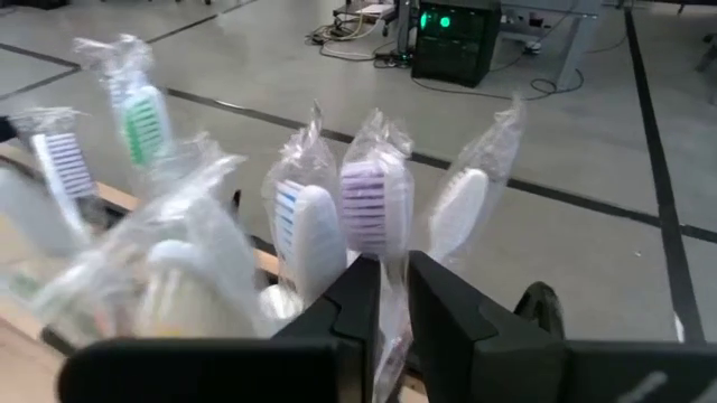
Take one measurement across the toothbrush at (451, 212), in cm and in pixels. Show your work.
Actual size: about 1.6 cm
Endpoints: (435, 205), (475, 222)
Apparent size = sqrt((475 - 435)^2 + (222 - 205)^2) = 43 px
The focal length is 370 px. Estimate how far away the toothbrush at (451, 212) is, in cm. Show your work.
Distance = focal length * actual size / apparent size = 370 * 1.6 / 43 = 13.8 cm
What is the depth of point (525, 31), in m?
2.661
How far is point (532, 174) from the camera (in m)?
1.789
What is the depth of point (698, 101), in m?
2.372
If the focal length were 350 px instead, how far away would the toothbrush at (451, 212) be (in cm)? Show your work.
Distance = focal length * actual size / apparent size = 350 * 1.6 / 43 = 13.0 cm
